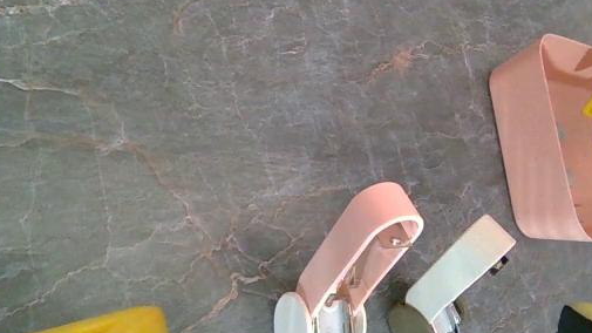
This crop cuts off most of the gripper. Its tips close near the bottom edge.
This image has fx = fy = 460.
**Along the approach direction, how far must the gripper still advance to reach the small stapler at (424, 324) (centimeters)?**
7.7 cm

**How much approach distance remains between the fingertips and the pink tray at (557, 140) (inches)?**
6.8 in

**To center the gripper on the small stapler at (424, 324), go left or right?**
Right

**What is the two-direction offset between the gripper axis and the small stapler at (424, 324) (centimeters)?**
Right 2.7 cm, then down 7.7 cm

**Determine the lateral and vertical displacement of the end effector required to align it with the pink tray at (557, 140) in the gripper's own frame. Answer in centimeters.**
Right 11.1 cm, then down 3.2 cm

